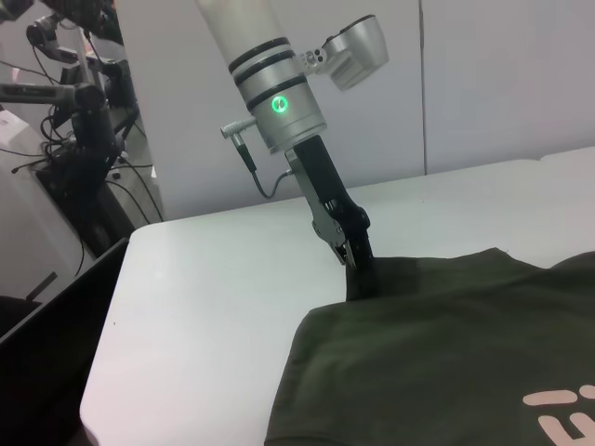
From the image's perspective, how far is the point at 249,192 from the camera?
2.731 ft

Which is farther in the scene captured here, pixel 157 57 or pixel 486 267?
pixel 157 57

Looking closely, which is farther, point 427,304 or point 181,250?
point 181,250

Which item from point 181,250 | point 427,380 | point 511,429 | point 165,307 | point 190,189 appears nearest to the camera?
point 511,429

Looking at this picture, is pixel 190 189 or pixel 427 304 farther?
pixel 190 189

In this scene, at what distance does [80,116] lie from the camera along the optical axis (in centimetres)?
140.2

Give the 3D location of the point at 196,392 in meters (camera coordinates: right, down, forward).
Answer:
(-0.083, 0.132, 0.444)

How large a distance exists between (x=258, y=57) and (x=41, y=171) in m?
1.40

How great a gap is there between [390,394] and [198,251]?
35.0 centimetres

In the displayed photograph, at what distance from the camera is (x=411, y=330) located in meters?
0.48

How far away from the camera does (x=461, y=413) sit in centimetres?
38.3

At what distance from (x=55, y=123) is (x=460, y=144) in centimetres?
115.7

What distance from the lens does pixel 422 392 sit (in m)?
0.41

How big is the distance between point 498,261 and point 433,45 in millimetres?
353

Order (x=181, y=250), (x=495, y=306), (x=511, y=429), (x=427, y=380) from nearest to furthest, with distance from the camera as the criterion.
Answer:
1. (x=511, y=429)
2. (x=427, y=380)
3. (x=495, y=306)
4. (x=181, y=250)

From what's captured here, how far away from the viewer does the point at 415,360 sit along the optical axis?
44.2 cm

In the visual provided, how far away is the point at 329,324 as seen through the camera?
19.73 inches

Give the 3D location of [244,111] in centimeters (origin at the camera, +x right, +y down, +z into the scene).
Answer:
(-8.1, -15.9, 78.8)

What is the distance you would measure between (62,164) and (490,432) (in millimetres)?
1511

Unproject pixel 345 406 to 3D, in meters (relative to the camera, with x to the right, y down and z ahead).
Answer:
(0.030, 0.130, 0.405)

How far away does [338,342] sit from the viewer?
18.77 inches

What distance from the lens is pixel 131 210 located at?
2017 mm

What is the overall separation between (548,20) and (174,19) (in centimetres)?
50.9
